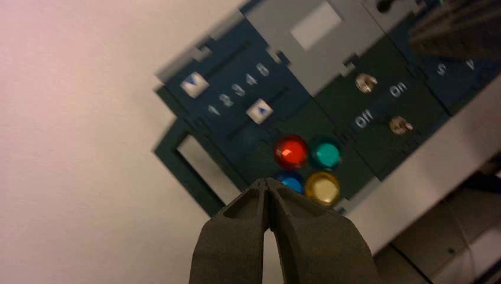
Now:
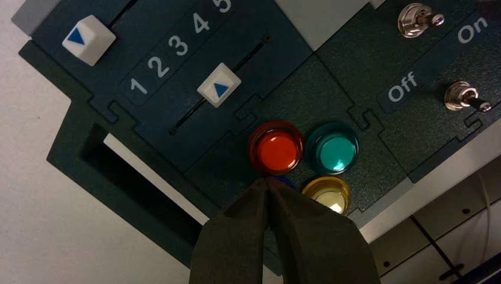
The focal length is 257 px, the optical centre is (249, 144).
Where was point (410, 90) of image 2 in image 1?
[369, 120]
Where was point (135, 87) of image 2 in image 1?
[212, 111]
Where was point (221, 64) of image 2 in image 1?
[259, 99]
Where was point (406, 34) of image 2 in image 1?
[362, 90]
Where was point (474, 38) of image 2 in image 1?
[400, 94]
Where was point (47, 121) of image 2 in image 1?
[128, 145]
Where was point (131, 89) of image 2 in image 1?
[210, 112]
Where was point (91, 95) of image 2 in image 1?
[188, 114]
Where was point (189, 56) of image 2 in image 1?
[244, 96]
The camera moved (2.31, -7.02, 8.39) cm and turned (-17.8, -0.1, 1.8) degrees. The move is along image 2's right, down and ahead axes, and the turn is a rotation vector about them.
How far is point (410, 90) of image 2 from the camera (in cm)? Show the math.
In image 1: (369, 120)
Lens distortion: small
With the camera's turn undone = (369, 120) rotated by (17.8, 0.1, -1.8) degrees = (378, 30)
Shift in y = 30 - 90 = -60 px
Pixels from centre = 30 - 144 = -114 px
Depth = (focal length * move down - pixels from centre * move ahead) / shift = (257 * (-7.02) - (-114) * 8.39) / (-60) = (-1804.14 - (-956.46)) / (-60) = -847.68 / (-60) = 14.1 cm
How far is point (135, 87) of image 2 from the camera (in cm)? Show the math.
In image 1: (212, 111)
Lens distortion: small
With the camera's turn undone = (212, 111) rotated by (17.8, 0.1, -1.8) degrees = (207, 25)
Shift in x = 207 - 135 = 72 px
Pixels from centre = 207 - 249 = -42 px
Depth = (focal length * move right - pixels from centre * move ahead) / shift = (257 * 2.31 - (-42) * 8.39) / 72 = (593.67 - (-352.38)) / 72 = 946.05 / 72 = 13.1 cm
